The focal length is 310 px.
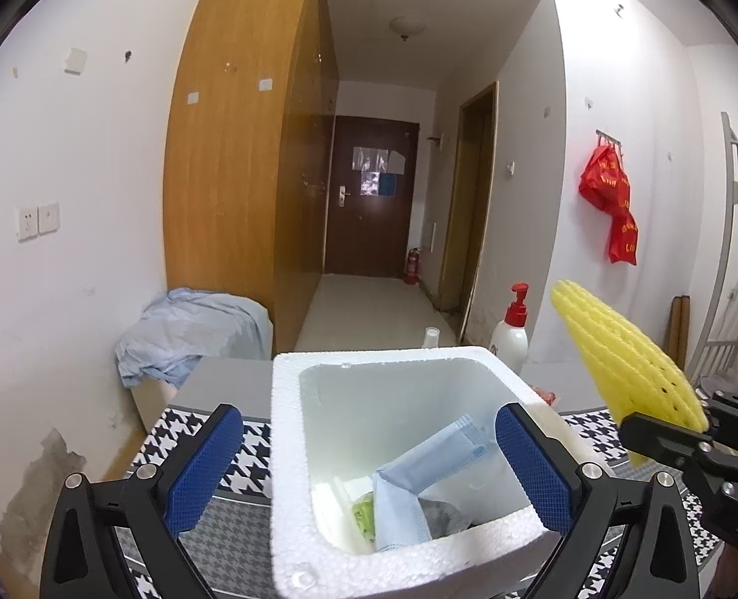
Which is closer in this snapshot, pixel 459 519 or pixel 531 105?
pixel 459 519

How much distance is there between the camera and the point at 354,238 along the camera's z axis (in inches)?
150.29

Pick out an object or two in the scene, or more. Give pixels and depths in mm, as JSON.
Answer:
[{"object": "small white cup", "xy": [431, 338], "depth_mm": 363}, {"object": "blue face mask", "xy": [431, 468], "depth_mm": 208}, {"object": "white foam box", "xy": [292, 448], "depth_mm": 132}, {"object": "green packet", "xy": [364, 515], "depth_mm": 218}]

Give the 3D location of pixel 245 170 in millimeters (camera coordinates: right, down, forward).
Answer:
(-531, -568, 1171)

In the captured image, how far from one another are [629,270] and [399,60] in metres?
2.85

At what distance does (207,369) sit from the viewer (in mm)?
450

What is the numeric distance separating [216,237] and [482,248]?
1.69 m

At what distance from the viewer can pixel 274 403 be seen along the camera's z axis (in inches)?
6.41

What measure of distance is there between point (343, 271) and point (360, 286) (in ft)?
1.74

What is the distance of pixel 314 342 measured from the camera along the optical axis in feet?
7.08

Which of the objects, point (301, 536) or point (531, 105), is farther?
point (531, 105)

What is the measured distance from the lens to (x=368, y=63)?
2599 millimetres

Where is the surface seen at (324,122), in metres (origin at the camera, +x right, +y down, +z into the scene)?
(-0.418, -1.687, 2.537)

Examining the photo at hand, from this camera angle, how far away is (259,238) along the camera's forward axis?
4.188ft

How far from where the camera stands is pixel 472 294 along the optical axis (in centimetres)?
217.0

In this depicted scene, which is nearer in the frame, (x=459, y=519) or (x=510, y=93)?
(x=459, y=519)

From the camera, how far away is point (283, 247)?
1.51 metres

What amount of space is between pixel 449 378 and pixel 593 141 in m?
1.59
